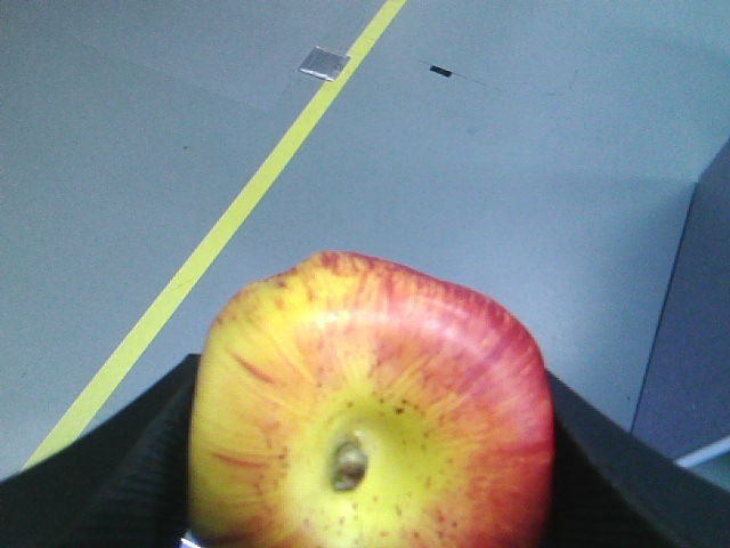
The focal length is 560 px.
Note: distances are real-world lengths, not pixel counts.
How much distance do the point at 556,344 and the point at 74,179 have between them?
4.089 ft

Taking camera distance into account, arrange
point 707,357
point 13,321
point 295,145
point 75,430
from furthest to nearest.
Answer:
point 295,145, point 13,321, point 75,430, point 707,357

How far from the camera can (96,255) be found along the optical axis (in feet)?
4.399

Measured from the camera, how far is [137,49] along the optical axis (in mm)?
1722

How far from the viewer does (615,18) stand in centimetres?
176.6

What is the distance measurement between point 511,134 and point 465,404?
1512mm

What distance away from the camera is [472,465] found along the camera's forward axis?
0.091 meters

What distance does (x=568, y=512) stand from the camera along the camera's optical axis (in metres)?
0.087

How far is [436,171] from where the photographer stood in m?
1.454

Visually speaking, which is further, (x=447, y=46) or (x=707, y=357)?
(x=447, y=46)

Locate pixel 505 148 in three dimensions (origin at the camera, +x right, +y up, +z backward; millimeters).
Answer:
(369, 278, -1490)

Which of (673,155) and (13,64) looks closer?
(673,155)

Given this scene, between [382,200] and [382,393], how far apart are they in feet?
4.343

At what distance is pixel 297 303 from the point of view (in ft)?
0.314

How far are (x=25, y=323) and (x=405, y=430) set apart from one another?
1.391m

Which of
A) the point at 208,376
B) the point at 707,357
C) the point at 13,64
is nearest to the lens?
the point at 208,376

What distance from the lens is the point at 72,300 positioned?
4.192ft

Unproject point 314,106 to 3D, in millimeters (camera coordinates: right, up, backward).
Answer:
(-147, 417, -1590)

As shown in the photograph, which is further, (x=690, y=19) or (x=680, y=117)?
(x=690, y=19)

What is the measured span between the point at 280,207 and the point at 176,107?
47.4 centimetres

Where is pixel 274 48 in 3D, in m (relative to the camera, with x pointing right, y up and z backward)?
(-0.280, 0.627, -1.719)

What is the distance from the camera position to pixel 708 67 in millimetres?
1642

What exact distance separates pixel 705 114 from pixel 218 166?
1320 millimetres
